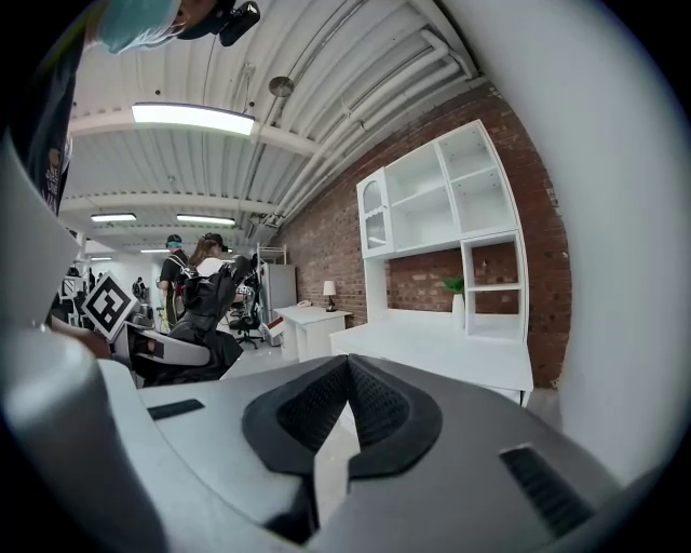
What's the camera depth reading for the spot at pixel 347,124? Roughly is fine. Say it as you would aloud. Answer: One hundred twenty-three centimetres
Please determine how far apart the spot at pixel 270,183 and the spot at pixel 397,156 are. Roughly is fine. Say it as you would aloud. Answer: Two hundred thirty-eight centimetres
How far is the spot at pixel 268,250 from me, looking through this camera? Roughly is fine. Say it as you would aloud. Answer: Three hundred forty-three centimetres
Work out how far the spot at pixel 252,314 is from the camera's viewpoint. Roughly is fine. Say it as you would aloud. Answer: Two hundred eighty centimetres
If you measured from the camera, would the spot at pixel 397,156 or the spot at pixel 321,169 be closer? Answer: The spot at pixel 397,156
